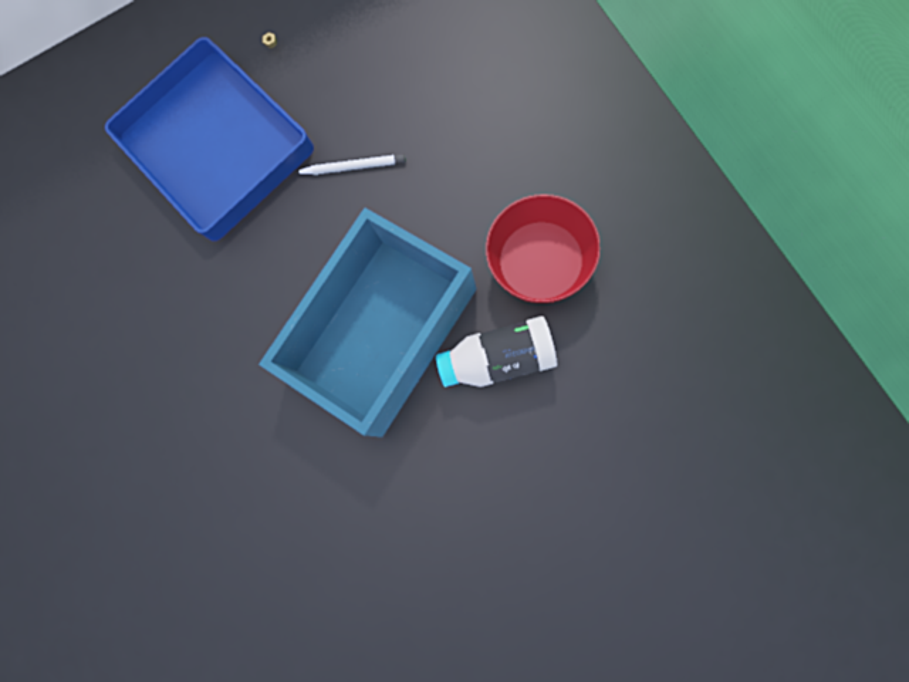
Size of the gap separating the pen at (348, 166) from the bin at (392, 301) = 0.08 metres
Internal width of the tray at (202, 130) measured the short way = 0.15 metres
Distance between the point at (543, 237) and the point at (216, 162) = 0.37 metres
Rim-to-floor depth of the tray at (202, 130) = 0.02 metres
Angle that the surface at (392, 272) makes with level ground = 0 degrees
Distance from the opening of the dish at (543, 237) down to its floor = 0.04 metres
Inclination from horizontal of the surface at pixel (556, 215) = 69 degrees
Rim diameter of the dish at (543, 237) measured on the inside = 0.10 metres
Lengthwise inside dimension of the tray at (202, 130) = 0.18 metres
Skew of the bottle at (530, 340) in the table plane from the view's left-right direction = 14 degrees
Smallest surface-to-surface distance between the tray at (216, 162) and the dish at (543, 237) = 0.23 metres
